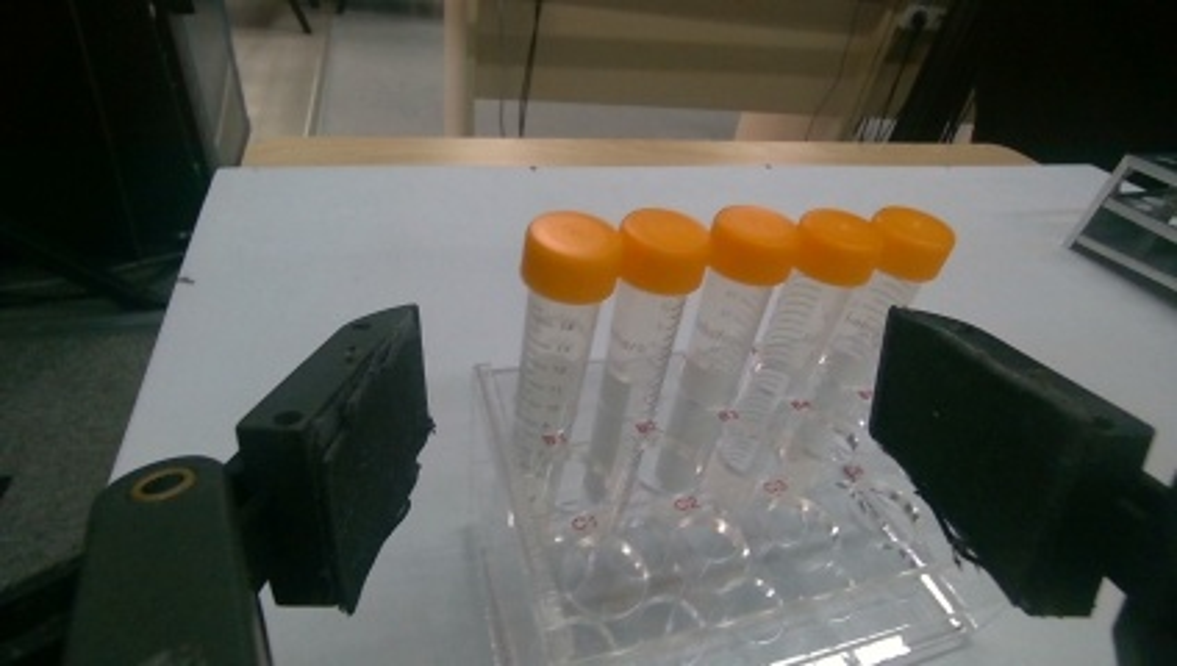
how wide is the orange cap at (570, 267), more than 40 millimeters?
No
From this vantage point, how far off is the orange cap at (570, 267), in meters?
0.127
